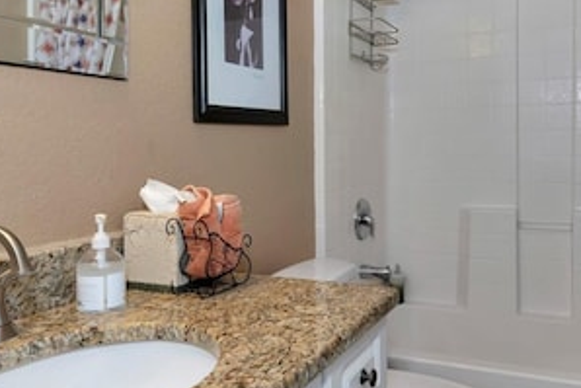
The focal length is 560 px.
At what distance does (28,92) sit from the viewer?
976mm

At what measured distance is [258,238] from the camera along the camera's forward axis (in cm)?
162

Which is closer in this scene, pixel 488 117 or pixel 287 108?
pixel 287 108

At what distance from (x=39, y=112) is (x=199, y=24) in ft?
1.58

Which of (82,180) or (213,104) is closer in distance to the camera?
(82,180)

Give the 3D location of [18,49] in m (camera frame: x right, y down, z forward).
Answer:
(-0.45, -0.24, 0.95)

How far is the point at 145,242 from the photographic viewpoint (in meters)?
1.09

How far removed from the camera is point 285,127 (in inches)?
68.7

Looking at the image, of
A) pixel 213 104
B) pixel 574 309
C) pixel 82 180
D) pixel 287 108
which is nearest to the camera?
pixel 82 180

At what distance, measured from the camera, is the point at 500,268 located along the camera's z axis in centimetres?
240

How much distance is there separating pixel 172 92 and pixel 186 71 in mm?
71

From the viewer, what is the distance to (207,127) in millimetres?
1401

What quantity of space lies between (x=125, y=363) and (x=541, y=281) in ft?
6.43

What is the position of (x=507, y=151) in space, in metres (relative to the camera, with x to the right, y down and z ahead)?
(0.94, -0.19, 2.37)

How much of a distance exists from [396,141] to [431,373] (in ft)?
3.54

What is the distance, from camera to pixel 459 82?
2449mm

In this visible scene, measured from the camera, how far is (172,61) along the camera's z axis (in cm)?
128

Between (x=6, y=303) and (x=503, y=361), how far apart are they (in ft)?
6.81

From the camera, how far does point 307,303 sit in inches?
38.8

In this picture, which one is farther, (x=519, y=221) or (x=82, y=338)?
(x=519, y=221)

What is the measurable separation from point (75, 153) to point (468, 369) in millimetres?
1492

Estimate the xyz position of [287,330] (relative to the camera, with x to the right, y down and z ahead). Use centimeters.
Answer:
(0, 20, 85)

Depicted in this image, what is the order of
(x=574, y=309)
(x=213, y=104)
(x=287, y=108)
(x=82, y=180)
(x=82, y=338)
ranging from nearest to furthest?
(x=82, y=338), (x=82, y=180), (x=213, y=104), (x=287, y=108), (x=574, y=309)
